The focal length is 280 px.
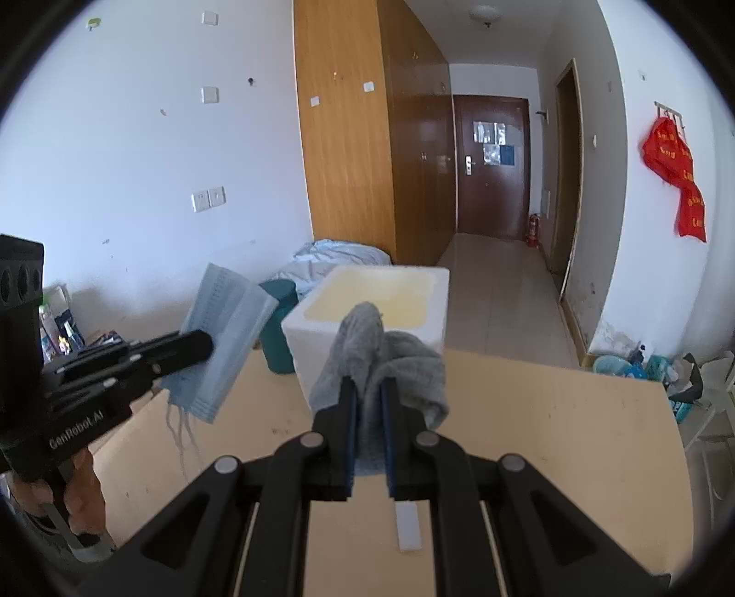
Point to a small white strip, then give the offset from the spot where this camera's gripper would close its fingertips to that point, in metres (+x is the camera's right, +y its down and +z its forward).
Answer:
[409, 526], offset (0.042, 0.188, 0.101)

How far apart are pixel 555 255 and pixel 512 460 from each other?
304.5 centimetres

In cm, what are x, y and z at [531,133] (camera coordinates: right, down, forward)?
(208.7, -229.1, 261.7)

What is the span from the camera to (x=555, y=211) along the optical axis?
2.279m

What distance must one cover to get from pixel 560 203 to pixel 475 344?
5.824 ft

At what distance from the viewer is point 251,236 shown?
1350 millimetres

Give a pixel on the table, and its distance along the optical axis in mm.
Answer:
[551, 436], 295 mm

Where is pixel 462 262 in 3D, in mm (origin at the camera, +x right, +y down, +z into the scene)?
(983, -525, 2803)

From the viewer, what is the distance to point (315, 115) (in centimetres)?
137.4

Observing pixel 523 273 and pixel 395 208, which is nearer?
pixel 395 208

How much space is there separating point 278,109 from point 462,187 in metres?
2.870

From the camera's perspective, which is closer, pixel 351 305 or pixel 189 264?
pixel 351 305

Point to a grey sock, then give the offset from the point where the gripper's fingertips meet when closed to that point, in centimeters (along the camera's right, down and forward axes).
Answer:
(391, 363), offset (0.8, -1.5, -1.4)

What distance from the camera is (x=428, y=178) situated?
6.901 feet

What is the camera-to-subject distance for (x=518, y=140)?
108.28 inches

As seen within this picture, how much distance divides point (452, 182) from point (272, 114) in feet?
8.388

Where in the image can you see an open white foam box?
(403, 301)

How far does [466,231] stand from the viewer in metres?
3.711

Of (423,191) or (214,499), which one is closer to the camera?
(214,499)

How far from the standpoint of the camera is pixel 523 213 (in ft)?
10.593

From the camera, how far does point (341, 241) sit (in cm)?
176.4
